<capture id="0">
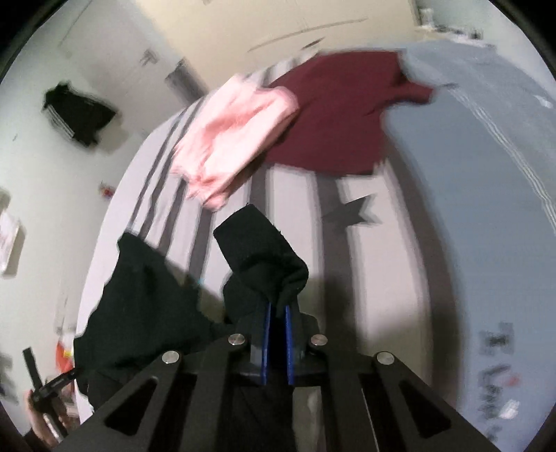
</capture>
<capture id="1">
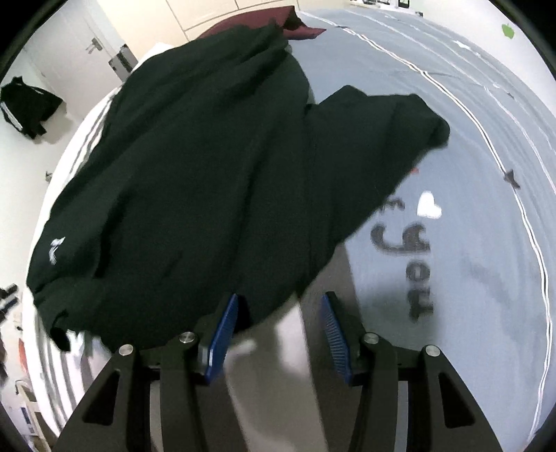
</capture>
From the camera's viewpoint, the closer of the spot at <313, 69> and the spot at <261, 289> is the spot at <261, 289>.
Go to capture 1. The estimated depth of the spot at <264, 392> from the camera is 12 cm.
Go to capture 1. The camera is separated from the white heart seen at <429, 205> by 14 cm.
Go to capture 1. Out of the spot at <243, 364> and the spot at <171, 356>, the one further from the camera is the spot at <243, 364>.
